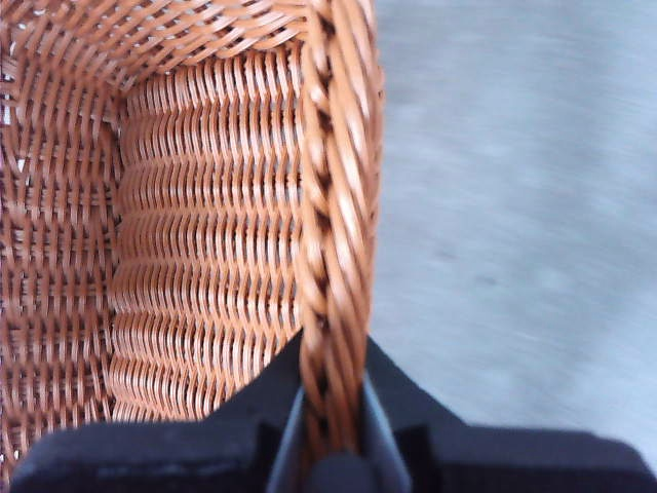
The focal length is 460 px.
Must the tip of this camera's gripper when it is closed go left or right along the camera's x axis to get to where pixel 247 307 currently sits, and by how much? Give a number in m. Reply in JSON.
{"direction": "left", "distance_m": 0.036}

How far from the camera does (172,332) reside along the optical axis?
20.8 cm

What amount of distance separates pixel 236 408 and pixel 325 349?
20mm

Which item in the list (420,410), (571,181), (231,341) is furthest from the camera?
(571,181)

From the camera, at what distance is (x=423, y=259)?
264 millimetres

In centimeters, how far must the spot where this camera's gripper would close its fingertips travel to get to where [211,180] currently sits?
10.5

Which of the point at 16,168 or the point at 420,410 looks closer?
the point at 420,410

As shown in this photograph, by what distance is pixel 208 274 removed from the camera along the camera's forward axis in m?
0.20

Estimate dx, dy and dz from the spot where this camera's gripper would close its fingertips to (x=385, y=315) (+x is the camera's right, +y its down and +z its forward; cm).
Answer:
(2.9, 1.5, 13.6)

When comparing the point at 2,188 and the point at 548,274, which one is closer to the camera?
the point at 2,188

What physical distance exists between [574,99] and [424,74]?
8.1 cm

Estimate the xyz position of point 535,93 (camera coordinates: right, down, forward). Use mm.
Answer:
(106, -81, 248)

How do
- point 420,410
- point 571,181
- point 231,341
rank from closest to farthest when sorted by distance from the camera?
point 420,410 < point 231,341 < point 571,181

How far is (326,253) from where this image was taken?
3.55 inches

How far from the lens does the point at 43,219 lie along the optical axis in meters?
0.21

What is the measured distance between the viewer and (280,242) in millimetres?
183

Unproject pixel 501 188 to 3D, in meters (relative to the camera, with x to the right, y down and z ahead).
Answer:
(0.089, -0.031, 0.252)

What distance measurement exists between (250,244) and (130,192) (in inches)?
3.32

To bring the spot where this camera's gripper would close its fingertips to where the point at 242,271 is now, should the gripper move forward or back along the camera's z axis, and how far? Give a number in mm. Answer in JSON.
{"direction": "forward", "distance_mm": 57}

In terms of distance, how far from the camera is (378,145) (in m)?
0.10

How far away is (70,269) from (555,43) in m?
0.27

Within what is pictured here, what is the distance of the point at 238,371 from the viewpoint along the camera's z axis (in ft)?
0.62

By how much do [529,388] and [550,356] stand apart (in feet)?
0.07

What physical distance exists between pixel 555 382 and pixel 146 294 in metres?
0.21

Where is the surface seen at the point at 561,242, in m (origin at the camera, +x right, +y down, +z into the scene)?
(0.116, -0.001, 0.241)

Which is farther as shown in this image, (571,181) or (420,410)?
(571,181)

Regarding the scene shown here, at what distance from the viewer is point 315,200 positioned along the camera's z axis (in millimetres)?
90
